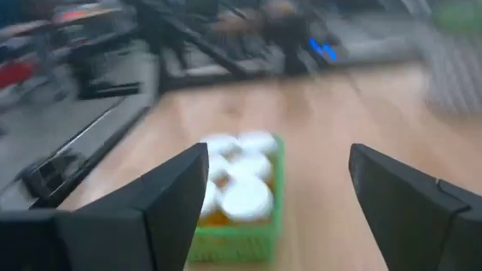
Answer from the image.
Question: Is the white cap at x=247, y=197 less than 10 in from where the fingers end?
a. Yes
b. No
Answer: a

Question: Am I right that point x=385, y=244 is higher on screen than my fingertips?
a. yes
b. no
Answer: b

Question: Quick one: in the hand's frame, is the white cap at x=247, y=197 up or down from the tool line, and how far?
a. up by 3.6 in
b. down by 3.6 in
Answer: b

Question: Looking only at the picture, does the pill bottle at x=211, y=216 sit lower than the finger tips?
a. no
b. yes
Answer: b

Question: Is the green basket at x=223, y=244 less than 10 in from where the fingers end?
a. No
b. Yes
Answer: b

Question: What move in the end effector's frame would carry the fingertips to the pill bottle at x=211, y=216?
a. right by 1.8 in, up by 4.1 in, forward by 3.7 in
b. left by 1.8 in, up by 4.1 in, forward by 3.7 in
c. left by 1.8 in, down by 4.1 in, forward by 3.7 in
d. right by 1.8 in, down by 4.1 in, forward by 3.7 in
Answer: c

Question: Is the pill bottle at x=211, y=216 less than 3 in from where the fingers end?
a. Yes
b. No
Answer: b

